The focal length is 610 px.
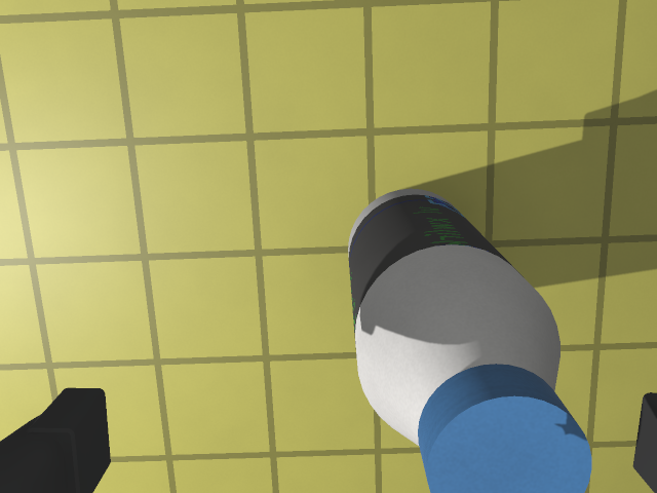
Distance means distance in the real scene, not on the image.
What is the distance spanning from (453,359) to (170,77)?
17.4cm

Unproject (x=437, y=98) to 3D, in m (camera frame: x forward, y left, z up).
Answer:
(0.247, -0.044, 0.060)

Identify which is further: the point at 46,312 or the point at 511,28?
the point at 46,312

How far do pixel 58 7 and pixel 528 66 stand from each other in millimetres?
187

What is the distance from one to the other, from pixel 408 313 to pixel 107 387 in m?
0.189

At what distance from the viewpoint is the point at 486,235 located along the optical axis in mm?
262

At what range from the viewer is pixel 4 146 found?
254 mm

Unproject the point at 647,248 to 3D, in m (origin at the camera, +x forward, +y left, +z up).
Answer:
(0.262, -0.136, -0.001)

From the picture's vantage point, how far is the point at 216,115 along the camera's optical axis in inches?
9.84

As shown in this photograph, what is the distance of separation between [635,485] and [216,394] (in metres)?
0.204

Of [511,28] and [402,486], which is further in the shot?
[402,486]

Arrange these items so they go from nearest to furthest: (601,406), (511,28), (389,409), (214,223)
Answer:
(389,409) < (511,28) < (214,223) < (601,406)

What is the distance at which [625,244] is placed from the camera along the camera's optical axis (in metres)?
0.262

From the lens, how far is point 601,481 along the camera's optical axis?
0.292m

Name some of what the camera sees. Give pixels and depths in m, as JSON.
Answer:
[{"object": "bottle", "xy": [460, 351], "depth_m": 0.129}]

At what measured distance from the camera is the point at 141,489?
0.295 metres

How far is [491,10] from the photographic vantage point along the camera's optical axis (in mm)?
239

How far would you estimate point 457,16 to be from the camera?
0.786 ft
